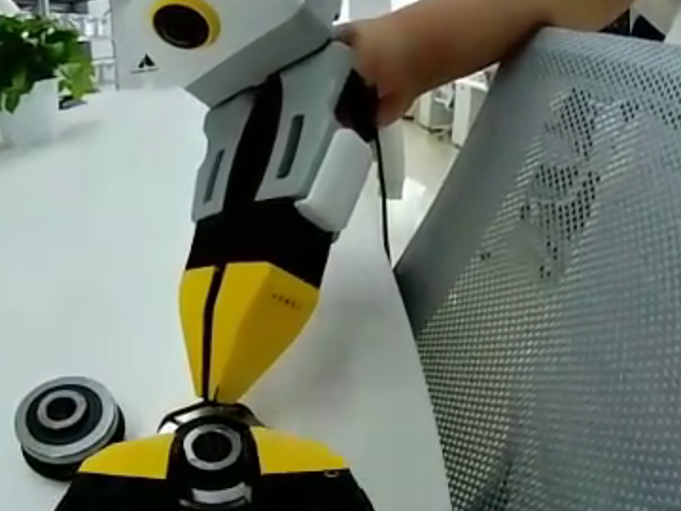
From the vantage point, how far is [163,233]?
288 mm

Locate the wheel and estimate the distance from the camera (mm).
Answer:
(214, 468), 111 mm

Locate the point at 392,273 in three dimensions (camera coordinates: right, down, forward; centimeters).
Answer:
(3.6, 1.2, 27.2)

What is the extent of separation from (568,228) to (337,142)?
127mm

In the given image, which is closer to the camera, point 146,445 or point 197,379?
point 146,445

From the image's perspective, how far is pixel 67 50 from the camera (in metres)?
0.549

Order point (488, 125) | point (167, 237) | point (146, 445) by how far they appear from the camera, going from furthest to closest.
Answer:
point (167, 237), point (488, 125), point (146, 445)

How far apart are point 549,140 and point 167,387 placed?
233mm

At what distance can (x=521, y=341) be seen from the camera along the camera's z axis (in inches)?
6.94

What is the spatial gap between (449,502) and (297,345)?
108mm

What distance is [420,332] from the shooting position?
0.242 metres

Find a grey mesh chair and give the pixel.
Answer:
(615, 360)

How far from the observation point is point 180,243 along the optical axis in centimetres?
27.9

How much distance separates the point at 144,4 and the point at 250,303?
0.118 meters

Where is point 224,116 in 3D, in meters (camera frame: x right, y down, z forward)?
(-0.051, -0.064, 0.170)

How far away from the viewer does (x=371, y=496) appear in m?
0.127

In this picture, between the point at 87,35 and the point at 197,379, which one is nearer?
the point at 197,379

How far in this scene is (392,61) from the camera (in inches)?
7.96

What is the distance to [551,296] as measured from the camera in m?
0.171
